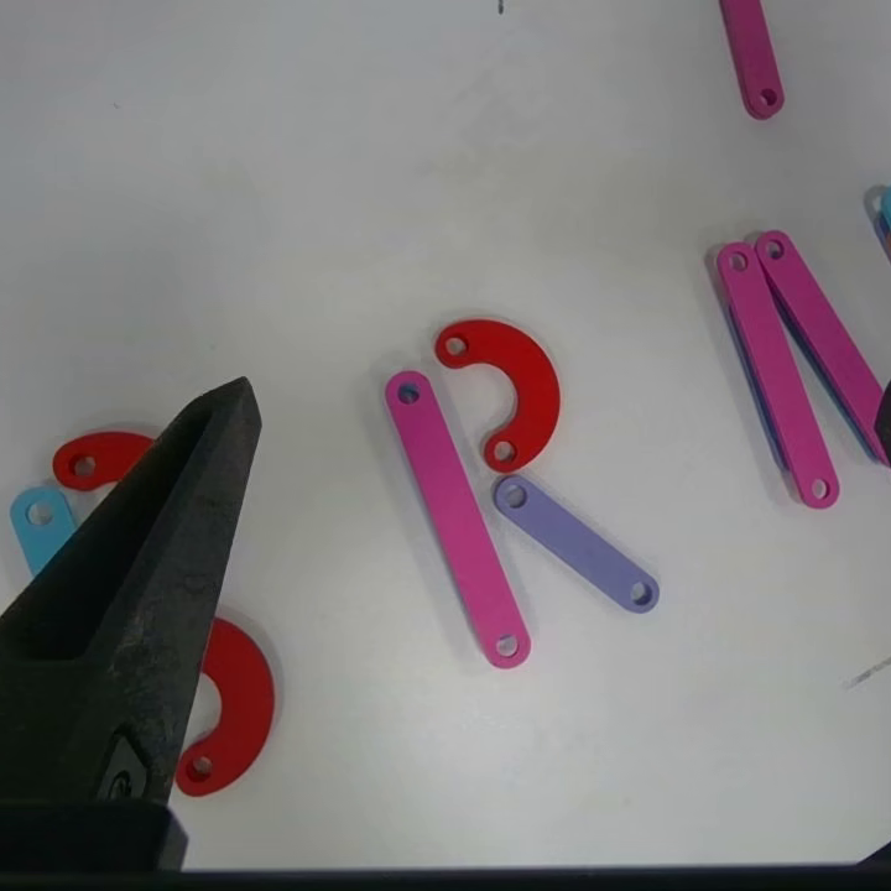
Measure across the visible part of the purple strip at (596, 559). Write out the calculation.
Physical size ≈ 9.0 cm
Edge pixels: (497, 482), (655, 605)
Size in pixels = sqrt((655 - 497)^2 + (605 - 482)^2) = 200 px
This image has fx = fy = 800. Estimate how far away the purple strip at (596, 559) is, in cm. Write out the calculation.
Distance = focal length * physical size / size in pixels = 800 * 9.0 / 200 = 36.0 cm
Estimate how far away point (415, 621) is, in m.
0.34
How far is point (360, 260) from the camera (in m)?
0.35
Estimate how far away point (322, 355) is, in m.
0.34
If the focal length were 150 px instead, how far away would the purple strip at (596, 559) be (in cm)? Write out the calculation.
Distance = focal length * physical size / size in pixels = 150 * 9.0 / 200 = 6.8 cm
